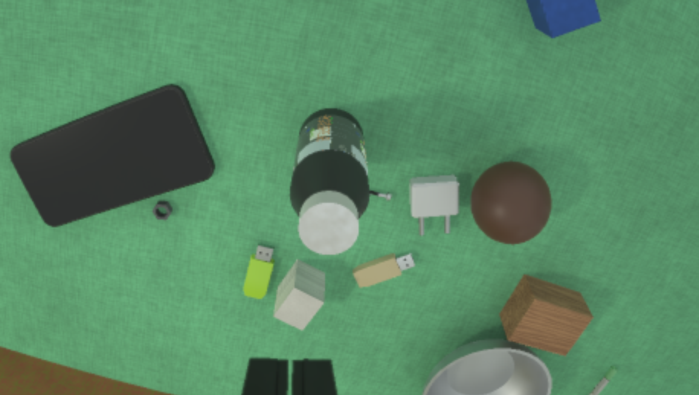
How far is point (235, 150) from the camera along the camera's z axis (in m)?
0.403

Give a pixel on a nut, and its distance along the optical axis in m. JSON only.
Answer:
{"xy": [159, 214], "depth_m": 0.420}

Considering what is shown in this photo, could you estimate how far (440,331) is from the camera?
0.479 metres

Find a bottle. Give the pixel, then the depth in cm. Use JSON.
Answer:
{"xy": [330, 180], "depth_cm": 30.2}

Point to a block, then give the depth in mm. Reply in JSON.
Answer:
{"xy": [299, 295], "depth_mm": 414}

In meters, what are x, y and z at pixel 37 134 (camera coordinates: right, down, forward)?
(-0.231, -0.050, 0.392)

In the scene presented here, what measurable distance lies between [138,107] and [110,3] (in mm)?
74

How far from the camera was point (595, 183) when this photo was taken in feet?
1.372

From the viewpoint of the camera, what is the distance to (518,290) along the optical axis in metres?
0.453

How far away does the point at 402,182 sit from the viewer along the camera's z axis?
1.366ft

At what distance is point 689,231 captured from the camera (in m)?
0.438

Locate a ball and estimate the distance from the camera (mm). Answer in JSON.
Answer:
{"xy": [510, 203], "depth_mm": 365}

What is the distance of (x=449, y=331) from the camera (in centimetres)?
47.9

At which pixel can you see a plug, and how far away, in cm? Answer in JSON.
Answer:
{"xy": [434, 199], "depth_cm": 40.7}

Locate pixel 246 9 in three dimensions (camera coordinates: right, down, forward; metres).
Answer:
(-0.064, -0.121, 0.359)

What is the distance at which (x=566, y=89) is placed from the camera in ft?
1.264
